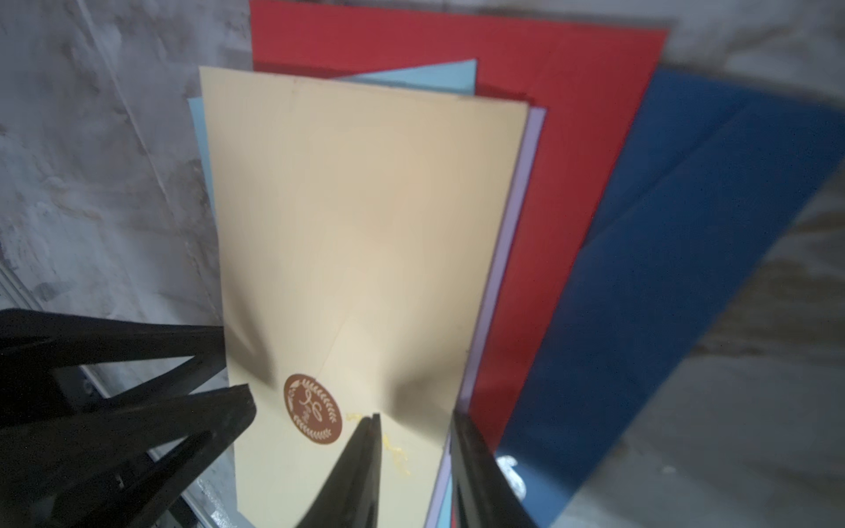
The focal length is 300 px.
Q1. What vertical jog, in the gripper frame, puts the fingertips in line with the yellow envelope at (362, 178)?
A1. The up/down offset of the yellow envelope at (362, 178) from the tool axis, in the gripper's own frame, is 7.0 centimetres up.

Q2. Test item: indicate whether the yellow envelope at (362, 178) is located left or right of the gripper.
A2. With the gripper as reference, the yellow envelope at (362, 178) sits to the left.

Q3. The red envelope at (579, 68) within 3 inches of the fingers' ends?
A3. no

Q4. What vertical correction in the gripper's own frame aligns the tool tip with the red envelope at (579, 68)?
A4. The up/down offset of the red envelope at (579, 68) from the tool axis, in the end effector's frame, is 9.4 centimetres up.

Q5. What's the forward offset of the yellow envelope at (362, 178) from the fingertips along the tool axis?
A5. The approach-axis offset between the TCP and the yellow envelope at (362, 178) is 2.2 centimetres.

